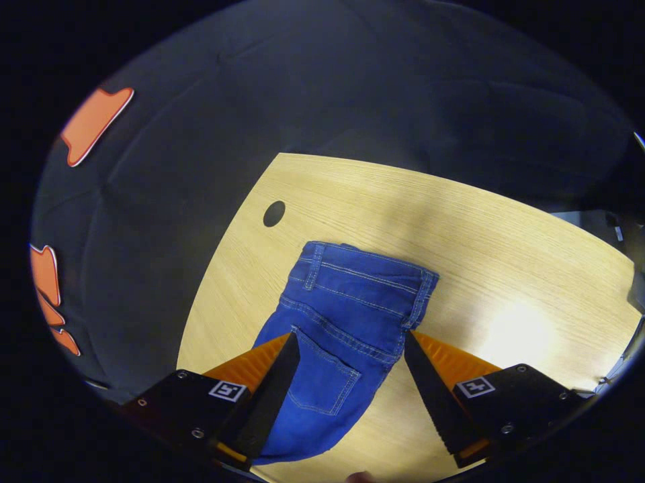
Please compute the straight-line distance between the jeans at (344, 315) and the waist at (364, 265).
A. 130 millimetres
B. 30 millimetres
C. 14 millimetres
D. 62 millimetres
D.
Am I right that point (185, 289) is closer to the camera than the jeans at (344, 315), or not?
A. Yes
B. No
B.
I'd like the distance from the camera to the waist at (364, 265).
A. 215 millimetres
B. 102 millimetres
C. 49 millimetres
A.
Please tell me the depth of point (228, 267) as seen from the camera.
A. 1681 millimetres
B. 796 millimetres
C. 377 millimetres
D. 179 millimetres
C.
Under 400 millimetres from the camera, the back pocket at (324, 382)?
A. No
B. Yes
B.
